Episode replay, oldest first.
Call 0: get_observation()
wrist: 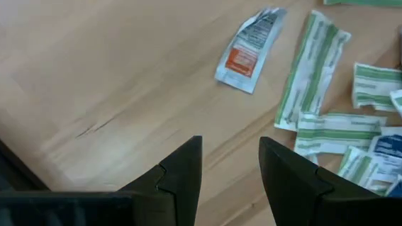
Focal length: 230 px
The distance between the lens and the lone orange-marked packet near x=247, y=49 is 16.1 cm.
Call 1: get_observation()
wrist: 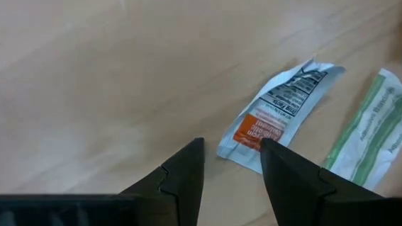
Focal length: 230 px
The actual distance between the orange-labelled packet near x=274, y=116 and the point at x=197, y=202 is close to 5.3 cm.
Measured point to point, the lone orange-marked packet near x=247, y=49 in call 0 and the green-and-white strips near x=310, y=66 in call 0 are 4.9 cm apart.
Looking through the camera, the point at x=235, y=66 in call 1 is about 10.4 cm away.
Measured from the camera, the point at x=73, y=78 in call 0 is 15.5 cm away.
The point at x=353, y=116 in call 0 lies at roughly 17.4 cm from the camera.
